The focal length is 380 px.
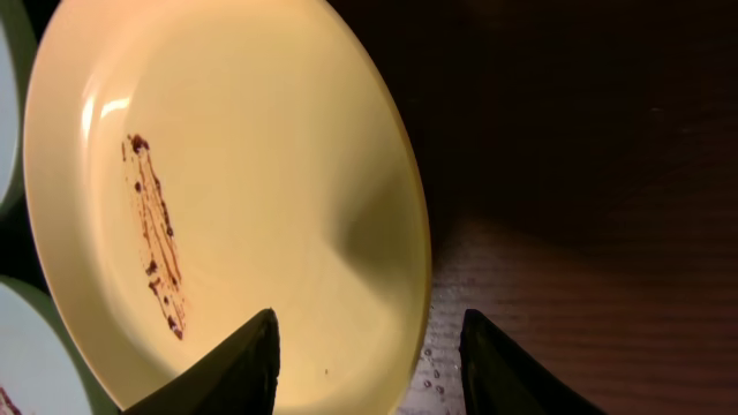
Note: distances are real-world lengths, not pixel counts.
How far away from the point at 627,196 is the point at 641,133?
0.066 feet

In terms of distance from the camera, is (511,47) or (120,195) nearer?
(511,47)

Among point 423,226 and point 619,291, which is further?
point 619,291

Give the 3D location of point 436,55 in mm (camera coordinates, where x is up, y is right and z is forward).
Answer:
(52, 25, 130)

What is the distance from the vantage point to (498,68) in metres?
0.125

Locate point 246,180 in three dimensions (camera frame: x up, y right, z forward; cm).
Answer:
(0.9, -4.3, 13.4)

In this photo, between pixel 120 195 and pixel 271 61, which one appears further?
pixel 120 195

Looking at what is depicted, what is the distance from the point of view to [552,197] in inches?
4.96

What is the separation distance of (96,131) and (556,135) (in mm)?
182

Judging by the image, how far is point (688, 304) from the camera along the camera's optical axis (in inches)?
4.68

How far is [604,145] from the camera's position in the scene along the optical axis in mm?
119

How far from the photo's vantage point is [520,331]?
0.135 m

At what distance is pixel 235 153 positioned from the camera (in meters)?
0.134

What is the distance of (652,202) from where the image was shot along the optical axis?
11.8cm

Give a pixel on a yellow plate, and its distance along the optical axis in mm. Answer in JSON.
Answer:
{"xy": [277, 196], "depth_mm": 130}

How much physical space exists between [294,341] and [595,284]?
10.7 centimetres

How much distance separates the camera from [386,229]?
11.0 cm

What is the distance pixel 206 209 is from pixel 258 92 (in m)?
0.051
